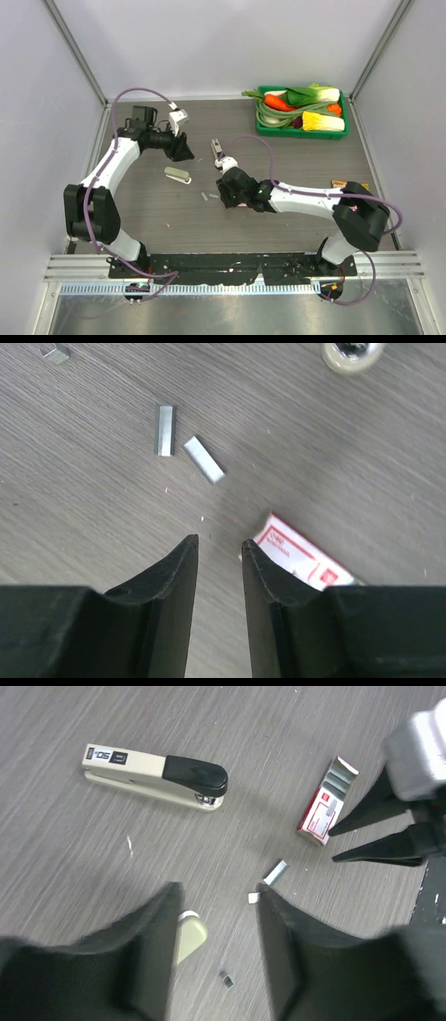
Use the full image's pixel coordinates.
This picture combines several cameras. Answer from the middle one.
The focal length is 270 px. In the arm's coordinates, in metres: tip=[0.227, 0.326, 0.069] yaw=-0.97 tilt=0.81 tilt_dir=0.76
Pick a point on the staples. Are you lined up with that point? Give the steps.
Staples: pixel (165, 430)
Spot straight below the gripper: (231, 529)
Error right in the image ≈ -0.048 m
Error up in the image ≈ 0.071 m
Image right, in the arm's axes = (cos(yaw), sin(yaw)) = (cos(-0.97), sin(-0.97)) = (0.565, -0.825)
Image up, in the arm's axes = (-sin(yaw), cos(yaw)) = (0.825, 0.565)
Move = error right * image right + error up * image up = -0.048 * (0.565, -0.825) + 0.071 * (0.825, 0.565) = (0.031, 0.080) m
Target = tip + move = (0.227, 0.326) + (0.031, 0.080) = (0.258, 0.406) m
Length of the move = sqrt(0.031^2 + 0.080^2) = 0.086 m
Lined up (within 0.02 m)? 0.086 >= 0.02, so no
